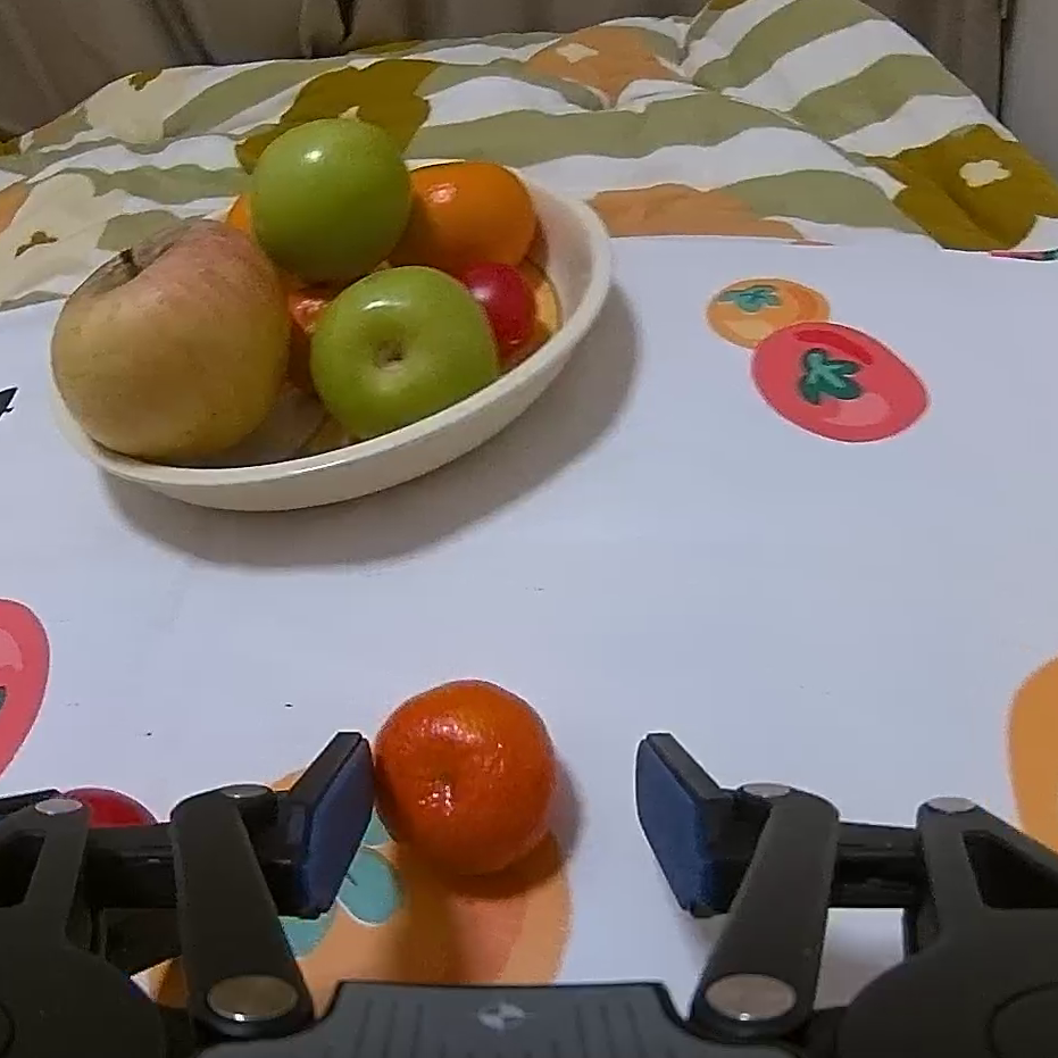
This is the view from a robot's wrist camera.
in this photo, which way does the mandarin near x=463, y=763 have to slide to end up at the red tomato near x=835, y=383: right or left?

Right

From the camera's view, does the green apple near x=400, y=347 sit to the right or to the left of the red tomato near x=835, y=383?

Left

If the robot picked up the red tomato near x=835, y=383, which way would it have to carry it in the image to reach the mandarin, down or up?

Down

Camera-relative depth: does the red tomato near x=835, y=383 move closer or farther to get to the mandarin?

Closer

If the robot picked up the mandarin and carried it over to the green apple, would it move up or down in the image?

Up

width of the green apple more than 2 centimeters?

Yes

